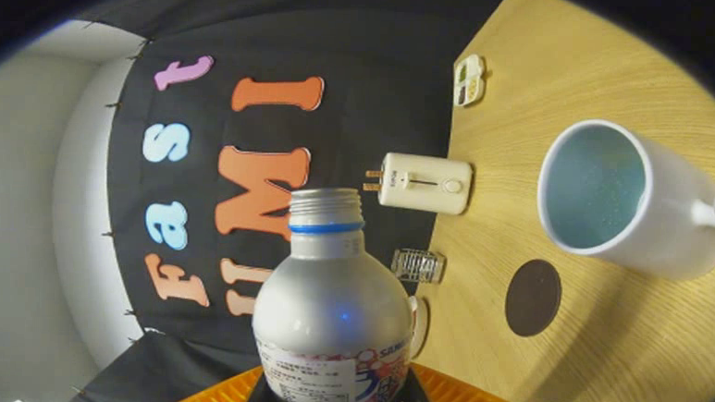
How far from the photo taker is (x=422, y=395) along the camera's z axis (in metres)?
0.092

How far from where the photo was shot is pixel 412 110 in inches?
22.47

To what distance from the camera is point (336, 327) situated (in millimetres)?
86

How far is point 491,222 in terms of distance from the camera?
0.314m

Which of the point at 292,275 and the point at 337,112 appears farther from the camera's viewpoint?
the point at 337,112

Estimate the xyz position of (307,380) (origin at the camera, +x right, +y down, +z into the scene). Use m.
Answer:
(-0.016, 0.069, 0.085)

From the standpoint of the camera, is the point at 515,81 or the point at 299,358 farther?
the point at 515,81

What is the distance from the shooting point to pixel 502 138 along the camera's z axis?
31.0cm

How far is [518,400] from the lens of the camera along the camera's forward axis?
16.0cm

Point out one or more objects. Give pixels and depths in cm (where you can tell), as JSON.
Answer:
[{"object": "cup", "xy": [631, 200]}, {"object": "bottle", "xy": [332, 324], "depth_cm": 8.6}]

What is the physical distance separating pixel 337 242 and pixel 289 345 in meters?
0.043

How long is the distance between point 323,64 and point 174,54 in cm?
36.8

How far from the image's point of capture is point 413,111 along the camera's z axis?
571mm

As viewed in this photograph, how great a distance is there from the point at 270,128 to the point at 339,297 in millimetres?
571

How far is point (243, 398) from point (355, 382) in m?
0.045

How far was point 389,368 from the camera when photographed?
92 mm

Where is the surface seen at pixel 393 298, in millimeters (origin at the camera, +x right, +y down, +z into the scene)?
(13, 38, 100)

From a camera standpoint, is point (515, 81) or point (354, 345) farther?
point (515, 81)
